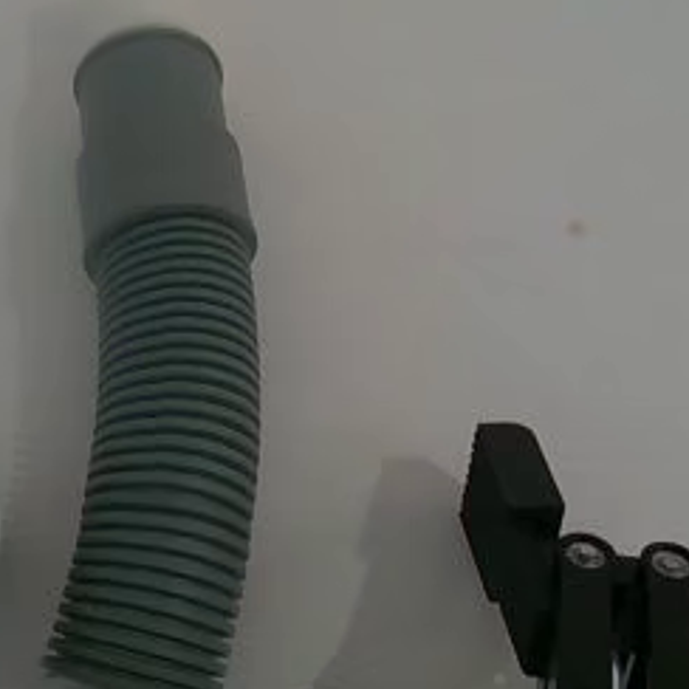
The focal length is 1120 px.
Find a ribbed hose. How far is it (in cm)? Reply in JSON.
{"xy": [153, 585], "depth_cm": 15.1}
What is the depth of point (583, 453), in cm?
18.3
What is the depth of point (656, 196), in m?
0.209
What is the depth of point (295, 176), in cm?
21.2
